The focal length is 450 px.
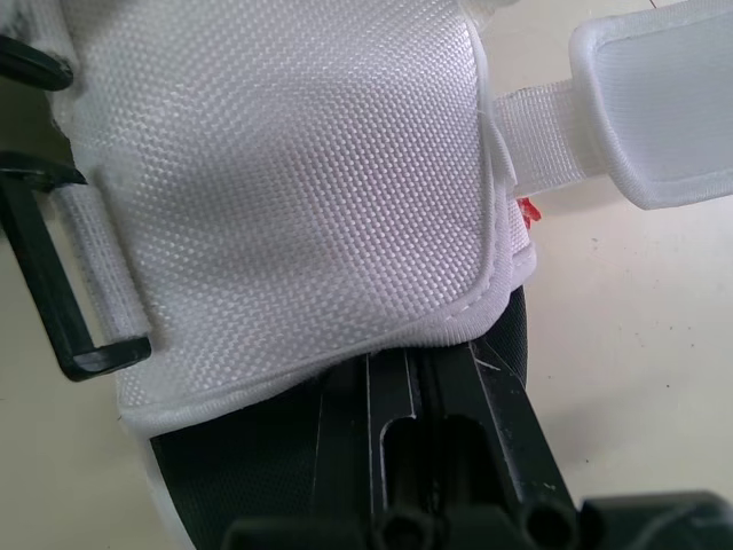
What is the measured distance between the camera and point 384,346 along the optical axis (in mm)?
67

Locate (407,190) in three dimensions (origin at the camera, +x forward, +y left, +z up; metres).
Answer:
(0.070, -0.006, 0.013)

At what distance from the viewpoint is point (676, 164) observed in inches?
3.39

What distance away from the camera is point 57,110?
7.0 centimetres

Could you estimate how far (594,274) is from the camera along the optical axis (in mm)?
150

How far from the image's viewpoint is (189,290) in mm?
67

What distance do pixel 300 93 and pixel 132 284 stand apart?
39mm

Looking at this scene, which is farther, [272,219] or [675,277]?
[675,277]

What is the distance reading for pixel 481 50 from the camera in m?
0.08

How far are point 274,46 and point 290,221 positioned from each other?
27mm

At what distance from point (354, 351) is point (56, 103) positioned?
6.1 cm

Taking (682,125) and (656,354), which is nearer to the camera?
(682,125)

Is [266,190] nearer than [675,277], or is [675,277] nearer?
[266,190]

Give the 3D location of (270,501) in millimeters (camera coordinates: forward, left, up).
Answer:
(76, 17, -39)

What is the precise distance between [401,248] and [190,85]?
4.0 centimetres

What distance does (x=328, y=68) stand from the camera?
69mm

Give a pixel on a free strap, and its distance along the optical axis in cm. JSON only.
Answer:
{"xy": [643, 116], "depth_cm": 8.6}

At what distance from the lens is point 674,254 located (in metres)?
0.17
